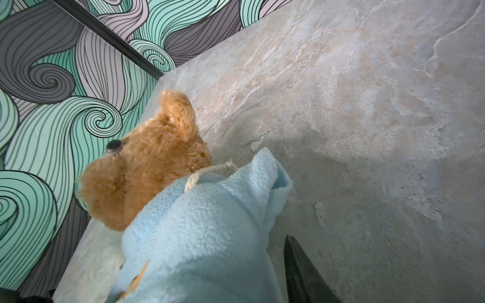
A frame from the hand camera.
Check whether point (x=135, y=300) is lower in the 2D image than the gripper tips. Yes
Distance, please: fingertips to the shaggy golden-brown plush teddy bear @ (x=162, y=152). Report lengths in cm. Around 10.6 cm
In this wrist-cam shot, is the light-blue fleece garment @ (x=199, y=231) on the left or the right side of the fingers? Left
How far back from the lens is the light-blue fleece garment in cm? Around 7.6 cm
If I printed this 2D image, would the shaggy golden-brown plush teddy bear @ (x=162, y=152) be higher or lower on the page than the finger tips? Higher
